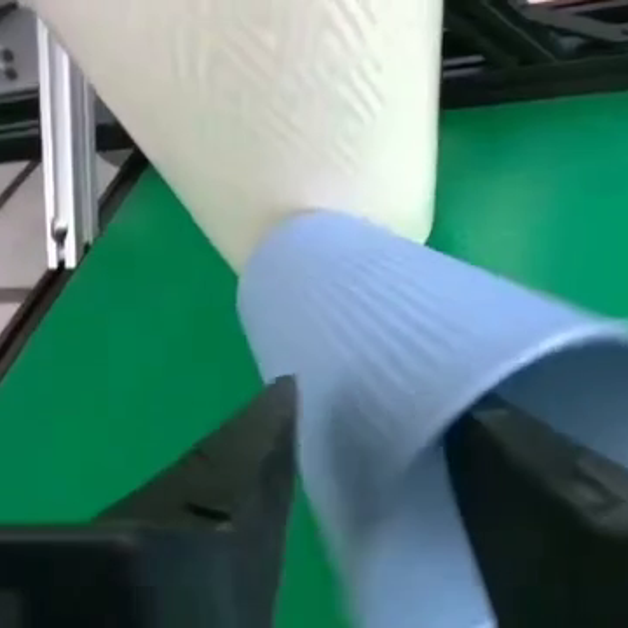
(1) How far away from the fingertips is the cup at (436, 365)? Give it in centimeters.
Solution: 1.8cm
